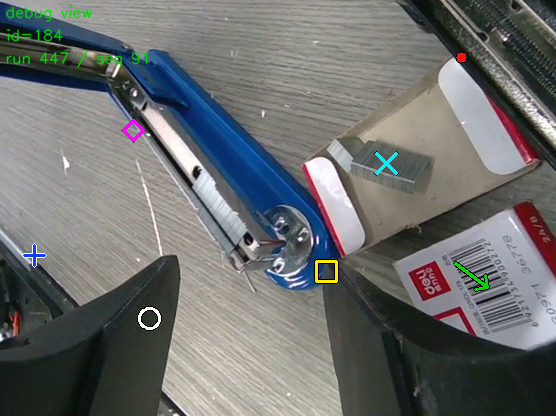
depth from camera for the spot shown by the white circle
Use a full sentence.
The camera's distance to the spot shown by the white circle comes out to 10.8 centimeters.

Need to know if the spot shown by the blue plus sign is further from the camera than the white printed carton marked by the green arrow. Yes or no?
Yes.

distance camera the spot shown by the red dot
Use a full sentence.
Relative to the camera, the spot shown by the red dot sits at a depth of 11.2 centimeters.

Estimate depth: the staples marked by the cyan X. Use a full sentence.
In this image, the depth of the staples marked by the cyan X is roughly 14.0 centimeters.

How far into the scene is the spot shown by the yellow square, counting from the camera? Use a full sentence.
From where the picture was taken, the spot shown by the yellow square is about 14.2 centimeters away.

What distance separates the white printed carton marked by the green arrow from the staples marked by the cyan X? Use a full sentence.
The actual distance between the white printed carton marked by the green arrow and the staples marked by the cyan X is close to 4.8 centimeters.

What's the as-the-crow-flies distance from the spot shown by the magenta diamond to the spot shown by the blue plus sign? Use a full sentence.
The estimated distance from the spot shown by the blue plus sign to the spot shown by the magenta diamond is 19.1 centimeters.

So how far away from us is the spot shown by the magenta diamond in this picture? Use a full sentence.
The camera sees the spot shown by the magenta diamond at a depth of 25.0 centimeters.

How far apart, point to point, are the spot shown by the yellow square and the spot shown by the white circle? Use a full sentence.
The real-world distance between the spot shown by the yellow square and the spot shown by the white circle is approximately 6.0 centimeters.

